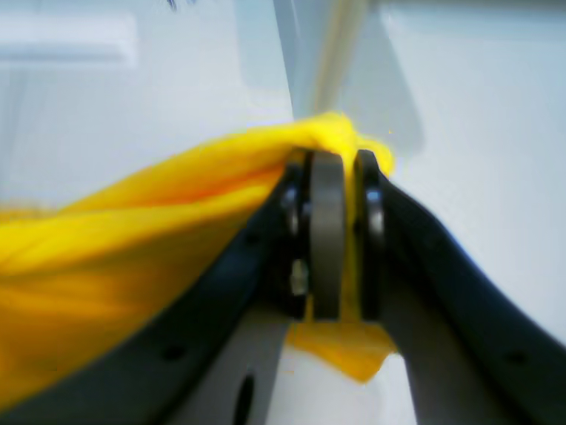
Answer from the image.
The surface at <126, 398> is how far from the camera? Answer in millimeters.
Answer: 53 millimeters
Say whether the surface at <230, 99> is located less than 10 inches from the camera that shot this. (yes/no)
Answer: no
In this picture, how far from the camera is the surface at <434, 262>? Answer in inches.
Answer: 2.9 inches
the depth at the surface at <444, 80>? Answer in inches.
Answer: 21.9 inches
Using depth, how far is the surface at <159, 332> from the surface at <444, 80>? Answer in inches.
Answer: 23.2 inches
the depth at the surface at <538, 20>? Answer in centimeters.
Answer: 65.2 centimeters
